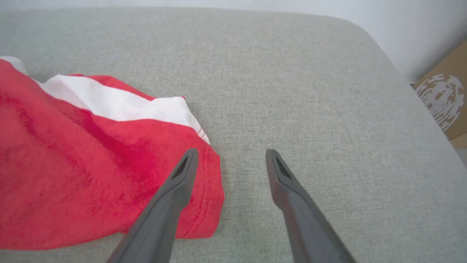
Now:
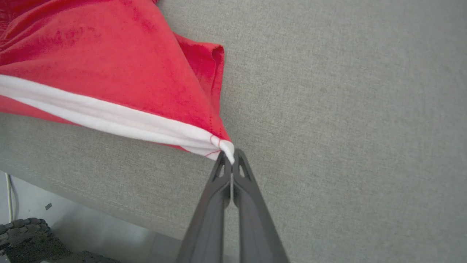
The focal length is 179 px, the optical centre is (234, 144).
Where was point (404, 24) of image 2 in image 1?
[304, 65]
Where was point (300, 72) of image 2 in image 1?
[218, 137]
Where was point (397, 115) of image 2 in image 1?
[327, 153]
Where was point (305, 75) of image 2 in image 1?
[224, 139]
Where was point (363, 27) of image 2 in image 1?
[268, 77]
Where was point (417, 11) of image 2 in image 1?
[313, 50]
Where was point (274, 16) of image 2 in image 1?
[180, 87]
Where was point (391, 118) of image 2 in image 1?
[322, 157]
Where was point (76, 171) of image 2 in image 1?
out of view
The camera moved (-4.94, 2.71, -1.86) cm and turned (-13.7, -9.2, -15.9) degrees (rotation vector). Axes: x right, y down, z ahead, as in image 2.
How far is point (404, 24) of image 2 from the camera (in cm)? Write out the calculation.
Same point in image 1: (304, 65)
Lens distortion: too large to triangulate
Estimated depth: about 21.3 cm
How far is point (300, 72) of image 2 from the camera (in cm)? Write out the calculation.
Same point in image 1: (218, 137)
Lens distortion: small
Corrected for the turn = (218, 137) rotated by (13.7, 9.2, 15.9) degrees = (255, 93)
Parallax in x = 255 - 300 = -45 px
Pixels from centre = 255 - 234 = 21 px
Depth = (focal length * move right - pixels from centre * move ahead) / parallax = (179 * (-4.94) - 21 * (-1.86)) / (-45) = (-884.26 - (-39.06)) / (-45) = -845.2 / (-45) = 18.8 cm
